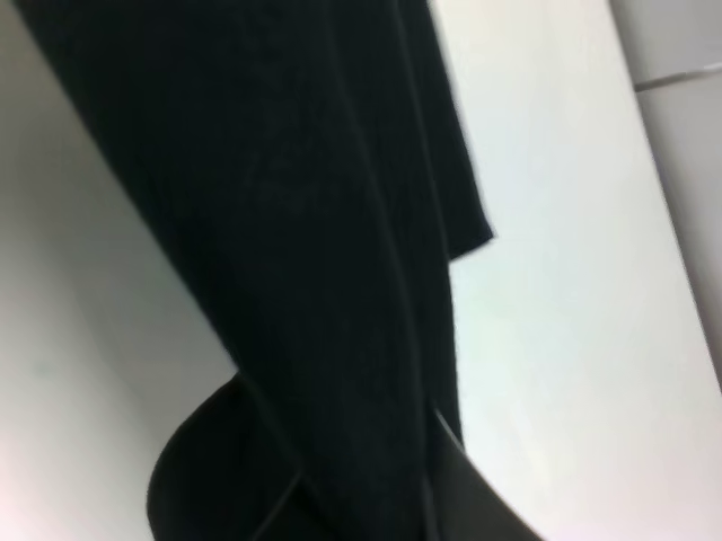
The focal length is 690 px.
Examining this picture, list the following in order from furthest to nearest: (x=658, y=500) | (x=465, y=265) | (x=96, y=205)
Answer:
(x=465, y=265), (x=96, y=205), (x=658, y=500)

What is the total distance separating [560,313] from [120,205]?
287 millimetres

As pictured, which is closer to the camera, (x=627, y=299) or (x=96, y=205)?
(x=96, y=205)

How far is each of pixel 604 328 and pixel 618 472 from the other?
15.59 inches

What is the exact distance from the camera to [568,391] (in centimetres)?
47.1

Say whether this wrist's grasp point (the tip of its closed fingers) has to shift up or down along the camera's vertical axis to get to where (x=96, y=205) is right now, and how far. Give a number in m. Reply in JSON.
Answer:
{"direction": "up", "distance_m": 0.062}

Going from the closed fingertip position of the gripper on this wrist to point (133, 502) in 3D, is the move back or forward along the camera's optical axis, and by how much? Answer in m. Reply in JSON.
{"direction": "back", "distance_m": 0.026}

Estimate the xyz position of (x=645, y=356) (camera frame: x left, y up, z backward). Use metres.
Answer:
(-0.204, -0.062, -0.500)

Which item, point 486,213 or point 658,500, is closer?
point 658,500

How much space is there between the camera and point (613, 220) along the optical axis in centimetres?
47.7

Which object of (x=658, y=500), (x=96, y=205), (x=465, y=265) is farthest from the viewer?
(x=465, y=265)

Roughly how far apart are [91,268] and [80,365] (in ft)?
0.156

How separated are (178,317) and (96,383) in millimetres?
50

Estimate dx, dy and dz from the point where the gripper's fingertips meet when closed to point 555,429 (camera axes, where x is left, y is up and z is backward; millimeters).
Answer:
(-128, -78, -349)

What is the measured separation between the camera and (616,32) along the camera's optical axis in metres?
0.467

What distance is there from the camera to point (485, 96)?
42.3 cm

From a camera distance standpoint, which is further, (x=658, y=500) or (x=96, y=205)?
(x=96, y=205)

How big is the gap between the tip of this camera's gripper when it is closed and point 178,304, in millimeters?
254

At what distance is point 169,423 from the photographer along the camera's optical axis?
0.109 metres

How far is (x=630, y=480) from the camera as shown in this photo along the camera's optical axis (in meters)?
0.103

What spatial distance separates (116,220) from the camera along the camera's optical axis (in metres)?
0.338

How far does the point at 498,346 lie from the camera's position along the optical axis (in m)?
0.443

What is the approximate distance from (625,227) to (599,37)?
12.9cm

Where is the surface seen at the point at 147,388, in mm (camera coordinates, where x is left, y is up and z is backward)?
(110, -59, -351)

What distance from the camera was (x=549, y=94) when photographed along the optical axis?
1.459 ft

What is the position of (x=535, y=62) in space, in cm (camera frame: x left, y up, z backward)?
(-10.9, 13.2, -43.7)
